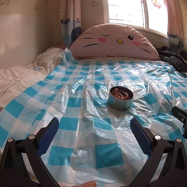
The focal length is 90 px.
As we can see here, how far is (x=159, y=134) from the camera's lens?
183 mm

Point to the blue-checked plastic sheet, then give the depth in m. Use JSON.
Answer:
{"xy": [80, 103], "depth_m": 0.343}

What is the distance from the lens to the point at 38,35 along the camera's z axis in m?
0.71

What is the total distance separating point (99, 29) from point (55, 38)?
0.68 m

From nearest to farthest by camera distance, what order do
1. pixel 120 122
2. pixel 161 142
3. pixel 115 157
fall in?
pixel 161 142 < pixel 115 157 < pixel 120 122

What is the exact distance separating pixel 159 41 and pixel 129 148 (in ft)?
5.05

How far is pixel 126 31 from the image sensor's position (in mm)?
803

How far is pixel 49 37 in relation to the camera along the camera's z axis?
3.084 ft

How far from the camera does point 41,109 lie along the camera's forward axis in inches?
10.24

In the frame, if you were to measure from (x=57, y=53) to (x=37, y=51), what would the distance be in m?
0.28

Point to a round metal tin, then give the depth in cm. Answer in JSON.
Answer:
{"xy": [119, 101], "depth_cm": 29.8}

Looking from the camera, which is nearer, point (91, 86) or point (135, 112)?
point (135, 112)

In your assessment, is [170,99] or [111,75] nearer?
[170,99]

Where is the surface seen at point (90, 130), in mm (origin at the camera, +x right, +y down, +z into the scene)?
(-7, 94, 214)

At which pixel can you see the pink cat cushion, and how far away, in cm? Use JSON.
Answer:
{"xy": [113, 41], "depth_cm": 83.5}

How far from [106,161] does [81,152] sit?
61 mm

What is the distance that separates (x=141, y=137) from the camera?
76 millimetres

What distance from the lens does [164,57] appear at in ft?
2.54

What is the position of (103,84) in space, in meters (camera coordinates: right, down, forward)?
(0.054, -0.049, 0.459)

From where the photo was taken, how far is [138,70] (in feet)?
1.96
